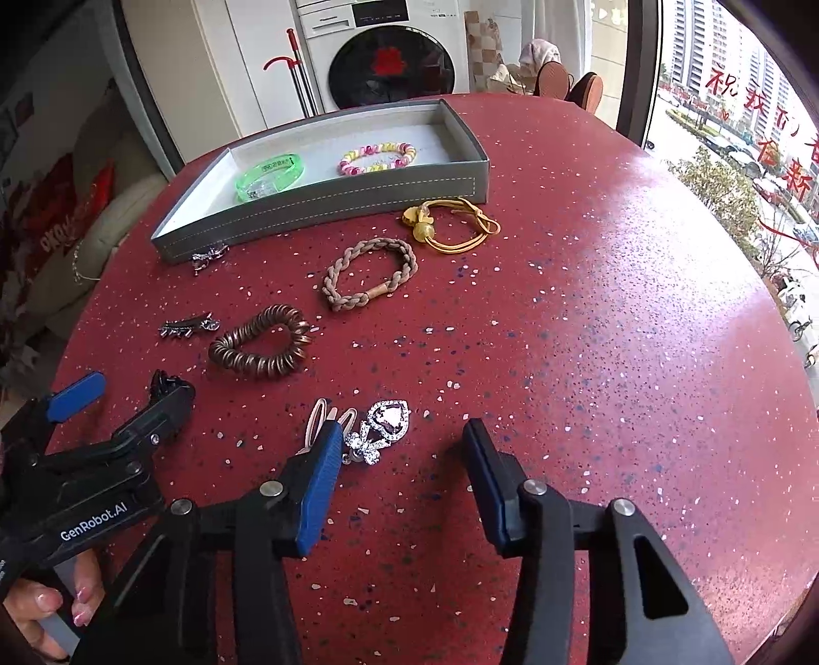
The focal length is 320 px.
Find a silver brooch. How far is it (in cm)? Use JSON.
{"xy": [388, 419], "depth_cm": 12.7}
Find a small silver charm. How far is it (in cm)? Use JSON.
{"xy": [174, 329], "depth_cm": 18.1}
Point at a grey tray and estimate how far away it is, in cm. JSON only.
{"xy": [450, 164], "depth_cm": 18.3}
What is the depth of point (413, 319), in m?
0.164
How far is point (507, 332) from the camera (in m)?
0.152
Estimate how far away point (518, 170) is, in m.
0.238
